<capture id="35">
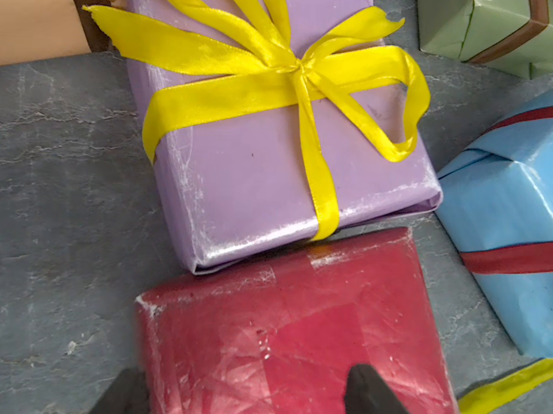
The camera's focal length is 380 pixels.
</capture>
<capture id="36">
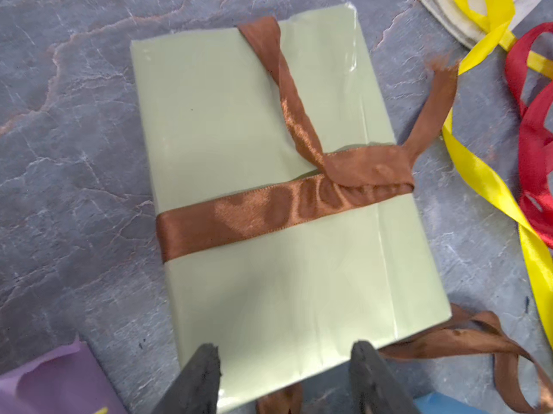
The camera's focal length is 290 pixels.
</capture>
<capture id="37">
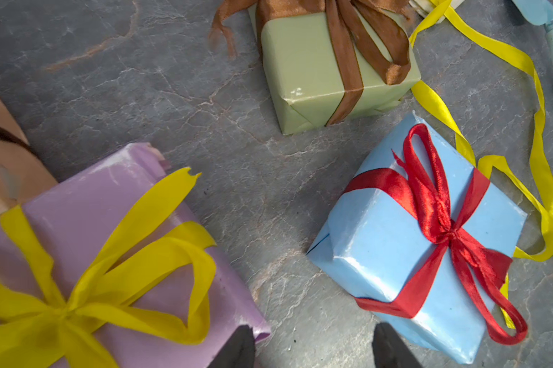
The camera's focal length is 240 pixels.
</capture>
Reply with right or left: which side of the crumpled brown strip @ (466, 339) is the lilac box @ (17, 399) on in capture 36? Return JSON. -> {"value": "left"}
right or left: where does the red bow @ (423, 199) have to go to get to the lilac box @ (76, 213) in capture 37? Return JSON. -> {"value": "left"}
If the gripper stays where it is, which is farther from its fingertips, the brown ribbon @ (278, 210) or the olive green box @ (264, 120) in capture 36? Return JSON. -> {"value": "olive green box"}
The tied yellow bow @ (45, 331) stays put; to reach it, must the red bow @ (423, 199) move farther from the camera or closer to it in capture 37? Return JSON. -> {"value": "closer"}
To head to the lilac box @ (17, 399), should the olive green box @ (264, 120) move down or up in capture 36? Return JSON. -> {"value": "down"}
